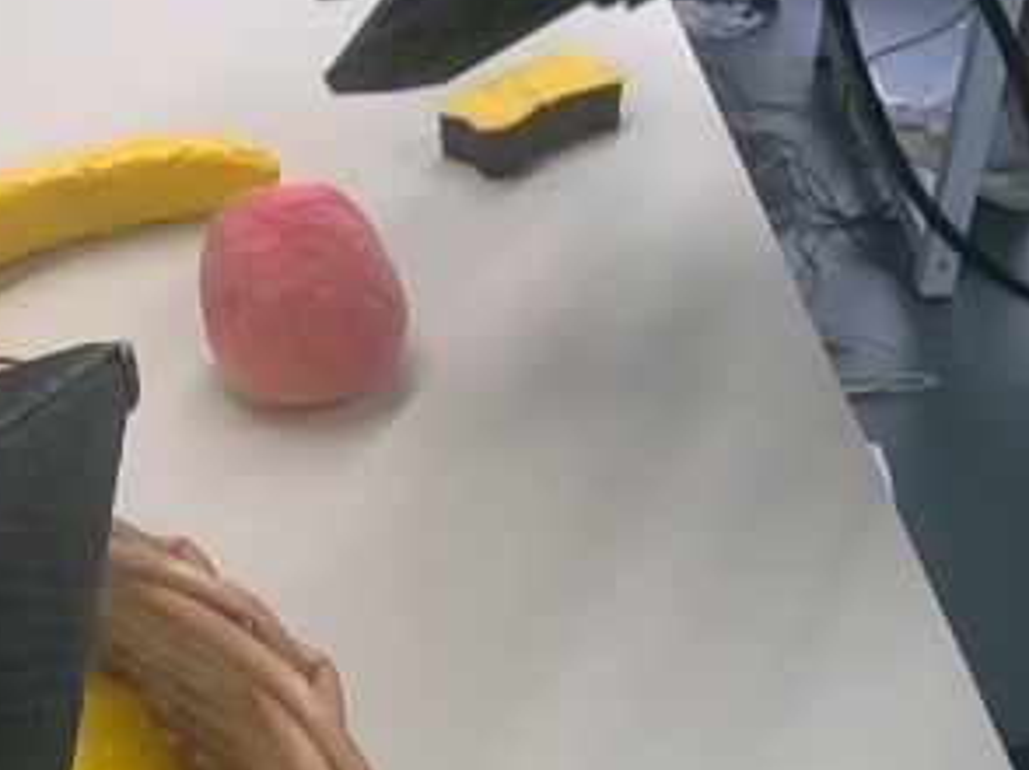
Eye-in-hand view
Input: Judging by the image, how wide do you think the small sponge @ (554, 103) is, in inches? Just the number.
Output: 1.4
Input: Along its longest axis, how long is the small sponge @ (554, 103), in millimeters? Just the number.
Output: 75
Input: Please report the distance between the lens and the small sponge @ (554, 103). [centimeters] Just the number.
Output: 52.5
